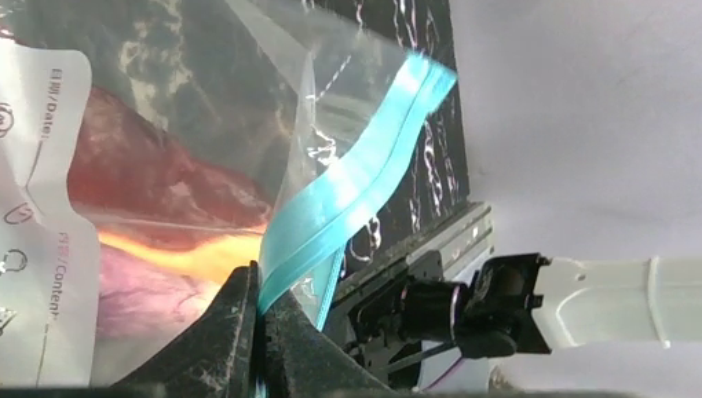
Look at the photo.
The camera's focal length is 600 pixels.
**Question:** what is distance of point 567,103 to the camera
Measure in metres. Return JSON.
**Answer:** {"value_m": 0.771}

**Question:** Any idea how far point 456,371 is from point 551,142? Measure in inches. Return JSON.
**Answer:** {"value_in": 12.2}

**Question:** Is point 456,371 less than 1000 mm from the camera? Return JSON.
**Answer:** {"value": true}

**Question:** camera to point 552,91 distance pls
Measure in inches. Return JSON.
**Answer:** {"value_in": 30.5}

